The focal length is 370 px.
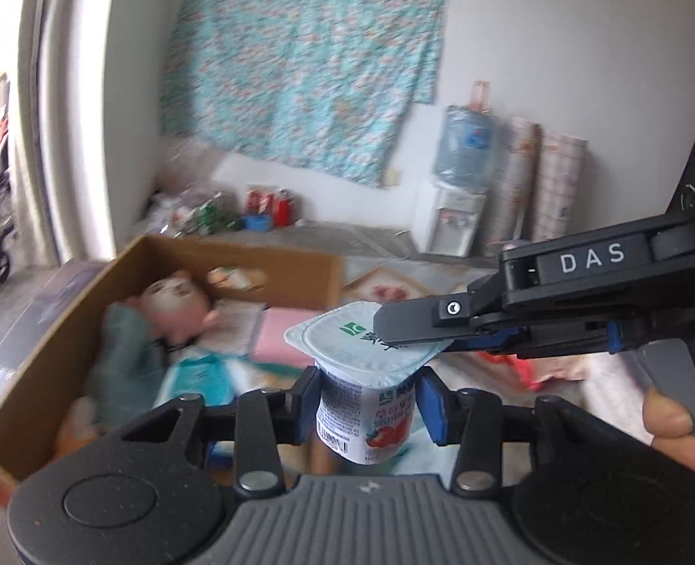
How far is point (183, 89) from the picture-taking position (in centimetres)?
152.1

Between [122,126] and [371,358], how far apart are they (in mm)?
1639

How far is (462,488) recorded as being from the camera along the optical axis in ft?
0.19

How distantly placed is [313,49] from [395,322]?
176.5cm

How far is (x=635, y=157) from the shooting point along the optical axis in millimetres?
1656

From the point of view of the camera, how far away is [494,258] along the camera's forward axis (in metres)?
1.86

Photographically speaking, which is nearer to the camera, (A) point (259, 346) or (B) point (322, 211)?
(A) point (259, 346)

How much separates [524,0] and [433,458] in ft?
6.72

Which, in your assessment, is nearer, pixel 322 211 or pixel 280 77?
pixel 280 77

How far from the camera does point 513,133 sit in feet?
5.19

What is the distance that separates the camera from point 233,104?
1.59m

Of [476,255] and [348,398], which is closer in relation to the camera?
[348,398]

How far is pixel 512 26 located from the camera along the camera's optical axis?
54.06 inches

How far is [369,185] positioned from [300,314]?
149.1cm

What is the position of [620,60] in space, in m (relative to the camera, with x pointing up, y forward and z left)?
(1.283, 1.365, -1.532)

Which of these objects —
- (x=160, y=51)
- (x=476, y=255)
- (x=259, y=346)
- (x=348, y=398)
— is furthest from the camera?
(x=476, y=255)

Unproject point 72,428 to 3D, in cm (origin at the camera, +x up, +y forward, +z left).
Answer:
(-13.0, 24.4, 25.2)

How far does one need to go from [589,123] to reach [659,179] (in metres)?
0.76

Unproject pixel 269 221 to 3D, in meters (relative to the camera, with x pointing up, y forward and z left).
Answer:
(0.310, 1.822, 0.398)

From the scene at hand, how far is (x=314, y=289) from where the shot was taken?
0.47 meters

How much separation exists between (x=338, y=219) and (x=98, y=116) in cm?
131.2

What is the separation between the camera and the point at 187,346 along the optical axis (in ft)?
1.30

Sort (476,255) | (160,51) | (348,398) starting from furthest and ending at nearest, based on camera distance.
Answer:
1. (476,255)
2. (160,51)
3. (348,398)
